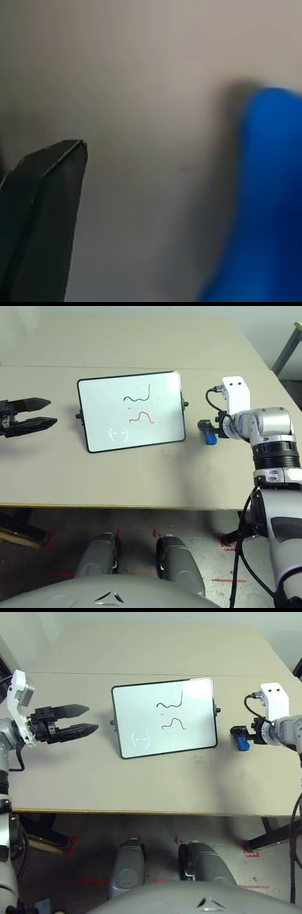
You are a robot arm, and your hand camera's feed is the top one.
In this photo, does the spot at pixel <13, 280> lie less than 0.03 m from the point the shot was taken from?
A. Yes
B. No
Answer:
B. No
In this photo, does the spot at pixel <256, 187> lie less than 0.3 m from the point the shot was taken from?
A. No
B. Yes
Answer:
B. Yes
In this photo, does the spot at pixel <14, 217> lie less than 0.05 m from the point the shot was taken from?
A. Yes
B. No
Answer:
B. No
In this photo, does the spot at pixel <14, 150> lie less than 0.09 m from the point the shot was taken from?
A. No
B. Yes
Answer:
A. No
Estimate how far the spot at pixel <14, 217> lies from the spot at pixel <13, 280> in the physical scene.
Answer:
1.3 cm
